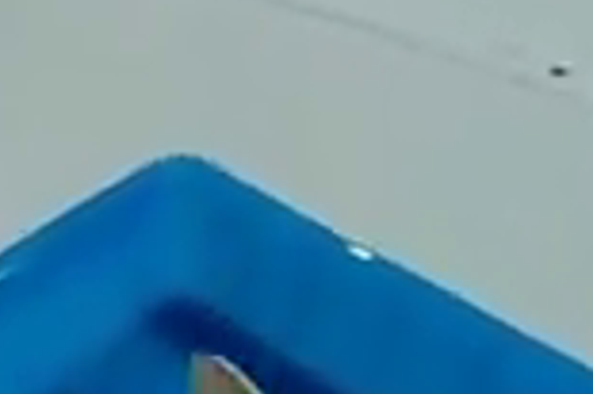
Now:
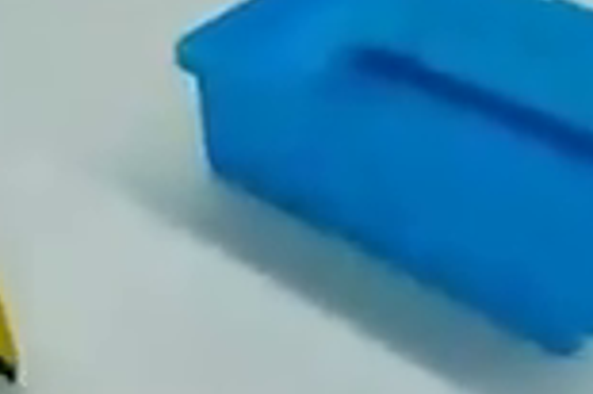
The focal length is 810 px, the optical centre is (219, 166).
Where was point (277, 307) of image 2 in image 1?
out of view
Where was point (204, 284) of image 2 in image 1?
out of view
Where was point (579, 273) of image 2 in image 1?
out of view
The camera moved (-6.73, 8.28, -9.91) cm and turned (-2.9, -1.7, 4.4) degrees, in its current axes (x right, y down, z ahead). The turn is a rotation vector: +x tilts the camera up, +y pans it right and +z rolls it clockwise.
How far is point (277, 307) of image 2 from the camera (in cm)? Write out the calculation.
Match in image 1: out of view, so can't triangulate
Estimated depth ≈ 25.4 cm
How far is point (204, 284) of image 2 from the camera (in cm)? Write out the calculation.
Match in image 1: out of view, so can't triangulate
Estimated depth ≈ 26.4 cm
